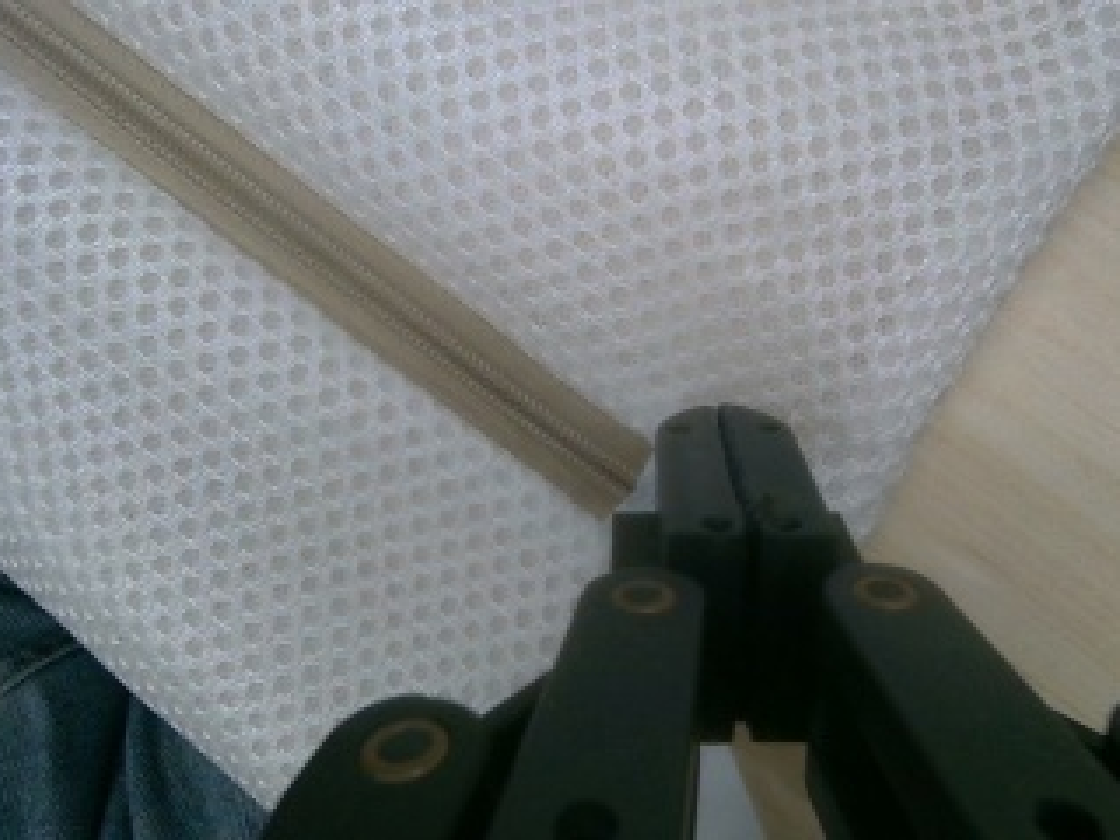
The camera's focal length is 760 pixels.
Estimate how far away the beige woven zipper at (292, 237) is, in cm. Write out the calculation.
Physical span: about 1.3 cm
Edges: (269, 268), (320, 201)
Apparent span = sqrt((320 - 269)^2 + (268 - 201)^2) = 84 px
Depth = focal length * physical span / apparent span = 760 * 1.3 / 84 = 11.8 cm
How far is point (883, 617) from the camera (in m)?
0.06
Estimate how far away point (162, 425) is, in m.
0.12
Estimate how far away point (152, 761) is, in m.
0.20
